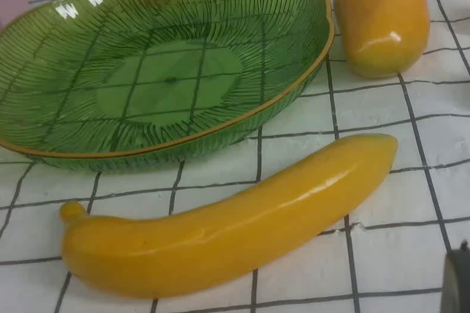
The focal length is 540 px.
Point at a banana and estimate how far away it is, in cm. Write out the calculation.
Pixel: (230, 219)
Edges: (66, 263), (375, 189)
Size in pixels = sqrt((375 - 66)**2 + (263 - 189)**2) = 318 px
True size ~ 15.3 cm
Depth = focal length * true size / size in pixels = 540 * 15.3 / 318 = 26.0 cm
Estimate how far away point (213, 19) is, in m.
0.46
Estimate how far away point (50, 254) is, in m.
0.29
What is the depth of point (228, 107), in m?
0.37
